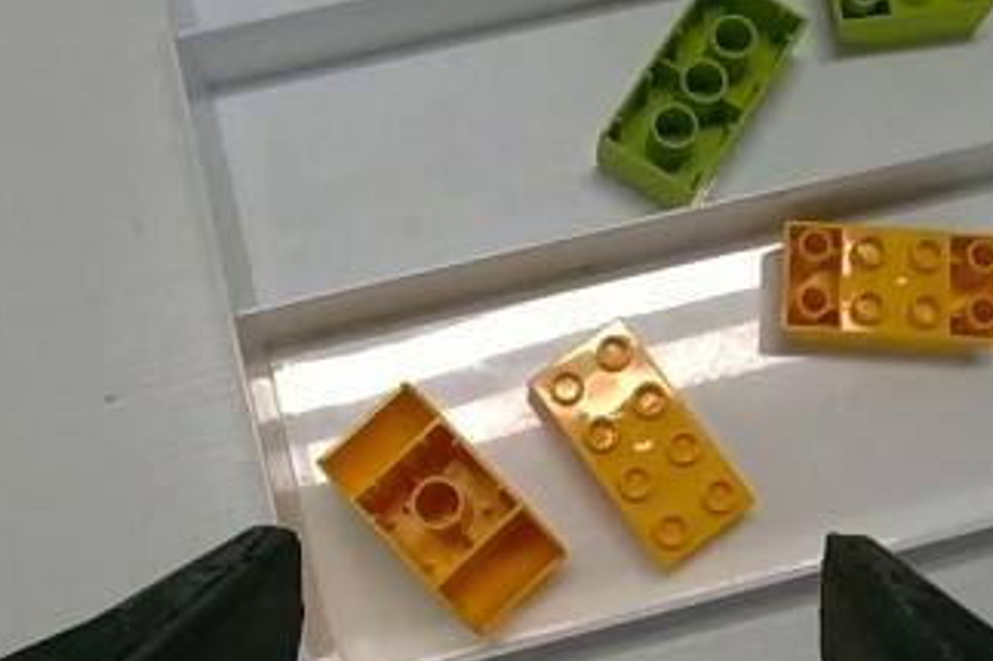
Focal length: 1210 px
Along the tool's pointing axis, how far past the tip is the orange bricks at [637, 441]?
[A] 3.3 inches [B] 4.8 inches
[B] 4.8 inches
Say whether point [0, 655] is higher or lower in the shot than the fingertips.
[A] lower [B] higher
[A] lower
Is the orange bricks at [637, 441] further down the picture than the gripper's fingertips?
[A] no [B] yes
[A] no
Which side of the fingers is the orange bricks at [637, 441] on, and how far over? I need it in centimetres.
1.5 centimetres to the right
